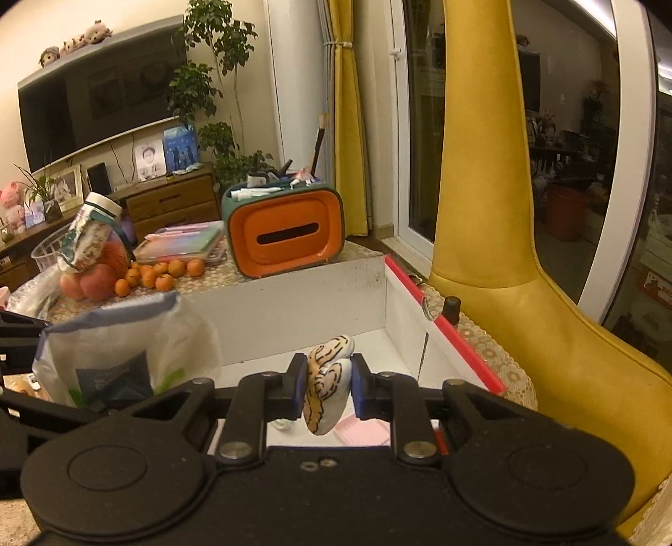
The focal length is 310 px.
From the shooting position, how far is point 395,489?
46 millimetres

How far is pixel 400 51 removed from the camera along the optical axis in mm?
1100

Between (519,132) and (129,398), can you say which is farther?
(519,132)

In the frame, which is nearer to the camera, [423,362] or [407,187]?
[423,362]

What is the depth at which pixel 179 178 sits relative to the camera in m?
1.480

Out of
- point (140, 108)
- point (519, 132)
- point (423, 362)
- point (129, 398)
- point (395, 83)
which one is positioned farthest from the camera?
point (140, 108)

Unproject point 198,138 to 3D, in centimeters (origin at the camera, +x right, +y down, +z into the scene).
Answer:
(-81.5, -91.6, 164.7)

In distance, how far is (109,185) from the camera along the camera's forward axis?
153.4 centimetres

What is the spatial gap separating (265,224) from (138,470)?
1.453 feet

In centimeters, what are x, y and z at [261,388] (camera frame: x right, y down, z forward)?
(-2.0, 2.9, 8.4)

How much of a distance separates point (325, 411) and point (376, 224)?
5.431 ft

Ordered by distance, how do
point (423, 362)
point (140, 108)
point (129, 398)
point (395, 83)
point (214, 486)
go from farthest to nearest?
point (140, 108)
point (395, 83)
point (423, 362)
point (129, 398)
point (214, 486)

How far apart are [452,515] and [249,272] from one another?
0.477 metres

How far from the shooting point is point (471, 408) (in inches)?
2.84

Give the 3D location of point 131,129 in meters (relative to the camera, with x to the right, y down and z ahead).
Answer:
(-1.191, -0.938, 1.410)

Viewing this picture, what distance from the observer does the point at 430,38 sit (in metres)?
1.190

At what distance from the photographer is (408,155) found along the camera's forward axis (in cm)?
140.4

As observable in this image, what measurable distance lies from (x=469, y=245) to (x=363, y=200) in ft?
4.101

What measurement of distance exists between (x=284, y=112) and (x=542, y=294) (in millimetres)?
1541

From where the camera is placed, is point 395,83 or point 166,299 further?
point 395,83

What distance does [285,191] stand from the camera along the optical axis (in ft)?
1.466

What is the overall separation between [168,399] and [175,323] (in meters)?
0.062

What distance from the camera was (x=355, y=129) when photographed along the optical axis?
4.616 feet
